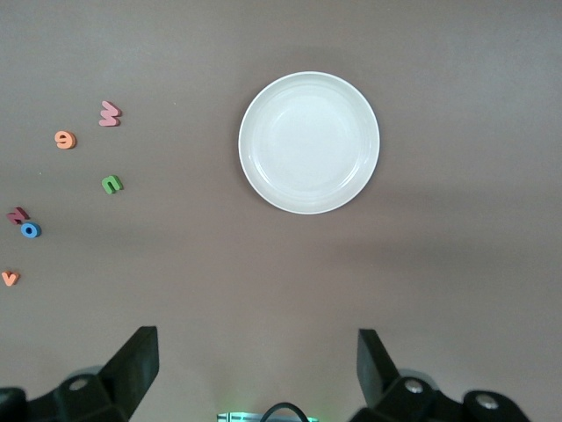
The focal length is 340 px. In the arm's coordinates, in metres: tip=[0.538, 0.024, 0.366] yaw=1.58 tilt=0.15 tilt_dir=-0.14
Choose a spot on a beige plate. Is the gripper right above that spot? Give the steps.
Beige plate: pixel (309, 141)
Where the gripper would land: (278, 189)
Offset right in the image ≈ 0.046 m
Offset up in the image ≈ 0.069 m
Image right, in the arm's axes = (cos(yaw), sin(yaw)) = (cos(1.58), sin(1.58)) = (-0.009, 1.000)
Image up, in the arm's axes = (-sin(yaw), cos(yaw)) = (-1.000, -0.009)
Move = offset right · image right + offset up · image up = 0.046 · (-0.009, 1.000) + 0.069 · (-1.000, -0.009) = (-0.069, 0.045) m
Goal = tip + move = (0.538, 0.024) + (-0.069, 0.045) = (0.469, 0.069) m
Distance to move = √((-0.069)² + 0.045²) = 0.082 m
Lined up (within 0.02 m)? 0.082 ≥ 0.02, so no
